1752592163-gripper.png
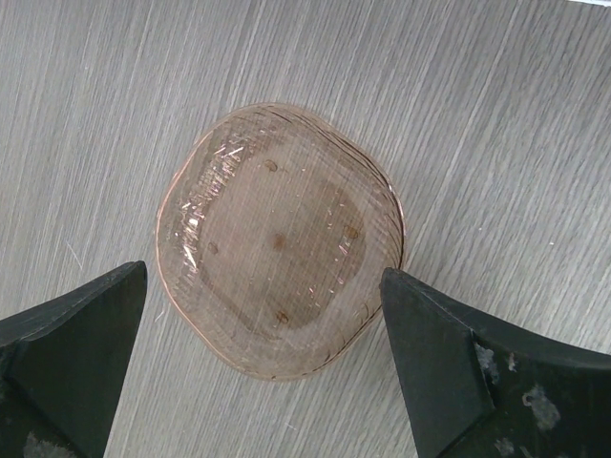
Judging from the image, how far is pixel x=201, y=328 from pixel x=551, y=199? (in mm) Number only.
209
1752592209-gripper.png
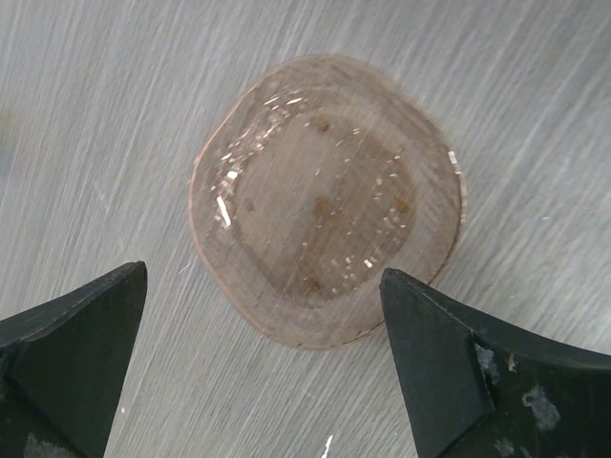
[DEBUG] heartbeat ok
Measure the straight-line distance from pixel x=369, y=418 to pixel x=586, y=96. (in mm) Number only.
187
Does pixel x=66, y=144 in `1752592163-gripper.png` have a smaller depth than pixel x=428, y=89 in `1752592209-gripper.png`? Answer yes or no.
no
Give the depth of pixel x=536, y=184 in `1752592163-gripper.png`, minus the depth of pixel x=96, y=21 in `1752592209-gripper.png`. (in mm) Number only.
-99
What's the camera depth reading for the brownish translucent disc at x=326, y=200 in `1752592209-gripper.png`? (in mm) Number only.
235
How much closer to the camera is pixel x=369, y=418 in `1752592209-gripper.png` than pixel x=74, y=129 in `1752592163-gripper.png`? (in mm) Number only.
81
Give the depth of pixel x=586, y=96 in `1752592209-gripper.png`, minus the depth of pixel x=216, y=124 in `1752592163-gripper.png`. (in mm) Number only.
-75
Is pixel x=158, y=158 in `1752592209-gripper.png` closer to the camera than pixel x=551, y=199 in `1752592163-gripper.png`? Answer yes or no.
no
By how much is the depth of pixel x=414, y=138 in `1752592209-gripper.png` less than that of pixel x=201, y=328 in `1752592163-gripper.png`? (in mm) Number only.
51
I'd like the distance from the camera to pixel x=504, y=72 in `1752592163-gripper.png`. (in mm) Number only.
205
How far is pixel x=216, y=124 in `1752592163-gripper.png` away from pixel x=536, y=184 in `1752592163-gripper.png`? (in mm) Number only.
182
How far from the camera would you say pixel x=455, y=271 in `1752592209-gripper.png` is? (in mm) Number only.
210
